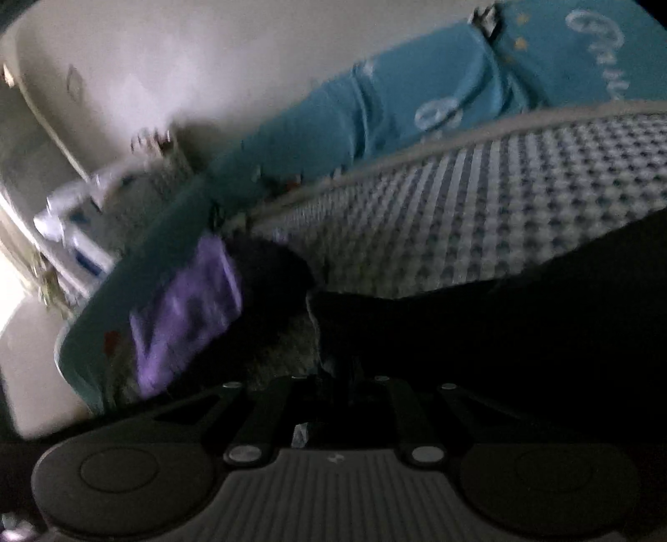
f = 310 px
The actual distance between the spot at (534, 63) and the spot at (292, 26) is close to 0.433m.
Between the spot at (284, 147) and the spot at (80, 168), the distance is 1.244m.
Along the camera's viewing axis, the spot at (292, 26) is 0.438m out.
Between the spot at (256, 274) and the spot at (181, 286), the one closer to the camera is the spot at (256, 274).
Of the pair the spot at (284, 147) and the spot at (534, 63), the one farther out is the spot at (284, 147).
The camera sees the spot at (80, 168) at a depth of 1.044m.
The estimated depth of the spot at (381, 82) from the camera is 0.404m.
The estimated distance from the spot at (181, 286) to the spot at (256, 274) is 0.164m.
